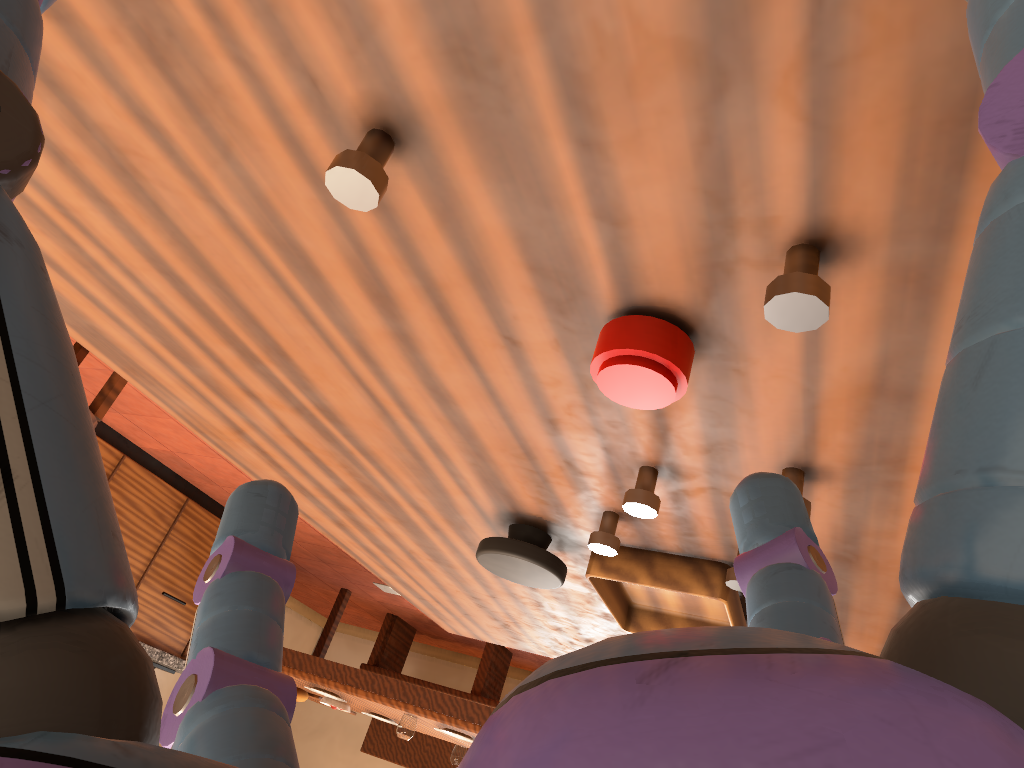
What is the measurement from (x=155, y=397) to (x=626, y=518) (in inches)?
18.84

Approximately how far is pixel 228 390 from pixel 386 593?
15.629 ft

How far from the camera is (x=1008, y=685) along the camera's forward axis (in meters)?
0.049

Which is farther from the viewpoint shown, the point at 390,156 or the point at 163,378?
the point at 163,378

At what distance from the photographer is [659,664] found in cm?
3.5

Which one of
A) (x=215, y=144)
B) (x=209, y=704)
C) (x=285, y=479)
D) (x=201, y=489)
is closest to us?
(x=209, y=704)

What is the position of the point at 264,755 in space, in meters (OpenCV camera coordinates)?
(-0.047, 0.071, 0.136)

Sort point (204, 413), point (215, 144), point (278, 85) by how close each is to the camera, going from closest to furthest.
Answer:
1. point (278, 85)
2. point (215, 144)
3. point (204, 413)

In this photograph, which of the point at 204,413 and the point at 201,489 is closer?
the point at 204,413

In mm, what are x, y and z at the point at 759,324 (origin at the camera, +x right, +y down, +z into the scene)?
(124, -30, 356)

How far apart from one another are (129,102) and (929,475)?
0.404m

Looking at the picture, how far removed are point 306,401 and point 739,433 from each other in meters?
0.357

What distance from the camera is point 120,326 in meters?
0.593

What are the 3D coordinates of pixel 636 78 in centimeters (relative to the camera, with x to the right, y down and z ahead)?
(4.6, -11.3, 26.4)

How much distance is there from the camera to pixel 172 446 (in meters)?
3.660

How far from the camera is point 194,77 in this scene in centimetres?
33.1

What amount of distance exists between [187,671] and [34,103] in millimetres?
357

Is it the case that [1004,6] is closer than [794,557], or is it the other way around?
[1004,6]

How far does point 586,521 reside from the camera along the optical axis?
644 mm

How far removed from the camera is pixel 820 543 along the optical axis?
1.769 ft

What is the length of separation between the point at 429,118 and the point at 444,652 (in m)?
6.565

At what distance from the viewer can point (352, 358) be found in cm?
51.7

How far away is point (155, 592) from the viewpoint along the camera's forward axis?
13.010 feet
